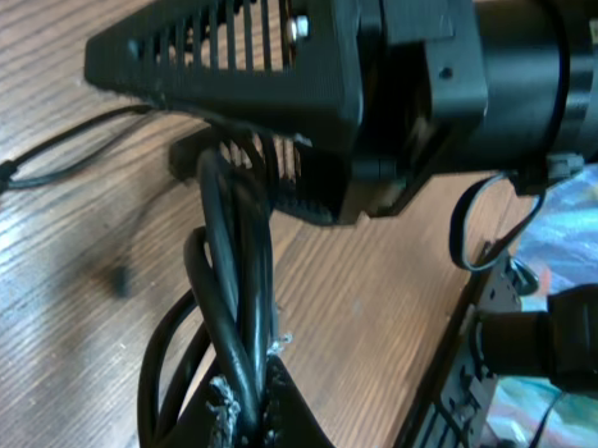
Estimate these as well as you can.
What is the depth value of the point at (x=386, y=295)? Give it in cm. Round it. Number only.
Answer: 41
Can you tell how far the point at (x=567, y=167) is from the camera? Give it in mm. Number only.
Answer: 141
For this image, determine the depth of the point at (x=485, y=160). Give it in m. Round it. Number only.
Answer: 0.14
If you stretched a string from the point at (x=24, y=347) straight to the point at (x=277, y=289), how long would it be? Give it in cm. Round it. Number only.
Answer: 18
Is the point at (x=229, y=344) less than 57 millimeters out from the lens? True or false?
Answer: False
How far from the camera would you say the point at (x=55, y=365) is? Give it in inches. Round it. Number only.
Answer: 9
